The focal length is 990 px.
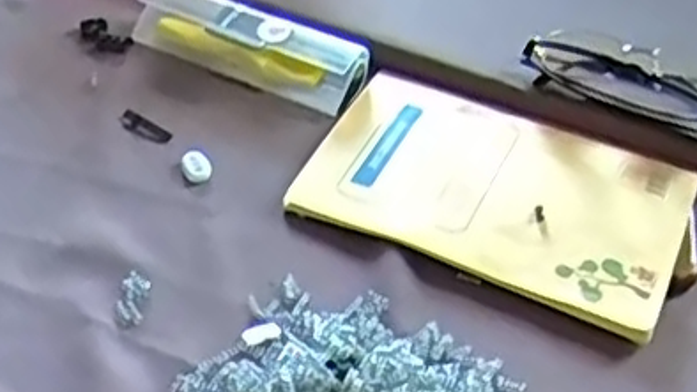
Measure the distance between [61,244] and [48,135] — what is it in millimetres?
93

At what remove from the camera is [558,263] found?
0.530 metres

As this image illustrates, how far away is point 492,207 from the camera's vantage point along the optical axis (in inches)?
21.38

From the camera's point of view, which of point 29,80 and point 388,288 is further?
point 29,80

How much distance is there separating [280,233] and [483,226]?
111 millimetres

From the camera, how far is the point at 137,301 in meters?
0.499

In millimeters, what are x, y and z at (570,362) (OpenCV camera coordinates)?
(111, 83, 492)

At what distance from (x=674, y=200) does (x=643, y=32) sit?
20.8 cm

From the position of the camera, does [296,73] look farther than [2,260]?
Yes

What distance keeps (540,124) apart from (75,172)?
282 millimetres

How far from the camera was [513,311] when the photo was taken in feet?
1.679

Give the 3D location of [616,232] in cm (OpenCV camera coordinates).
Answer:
(14.7, 2.0, 54.3)

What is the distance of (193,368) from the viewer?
467 mm

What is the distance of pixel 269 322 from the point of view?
49.2 cm

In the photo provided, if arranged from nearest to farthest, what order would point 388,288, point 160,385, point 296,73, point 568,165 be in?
1. point 160,385
2. point 388,288
3. point 568,165
4. point 296,73

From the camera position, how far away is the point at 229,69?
649 millimetres

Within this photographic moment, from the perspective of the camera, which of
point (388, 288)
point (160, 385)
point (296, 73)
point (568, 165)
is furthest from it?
point (296, 73)

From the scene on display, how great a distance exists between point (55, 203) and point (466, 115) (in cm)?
25.6

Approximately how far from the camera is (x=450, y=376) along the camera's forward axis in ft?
1.535

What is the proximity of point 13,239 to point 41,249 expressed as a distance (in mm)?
18

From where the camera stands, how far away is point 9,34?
0.666m

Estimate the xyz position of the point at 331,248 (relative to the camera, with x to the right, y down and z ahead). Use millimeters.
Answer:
(-9, 28, 537)

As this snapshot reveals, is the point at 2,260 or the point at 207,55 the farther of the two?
the point at 207,55
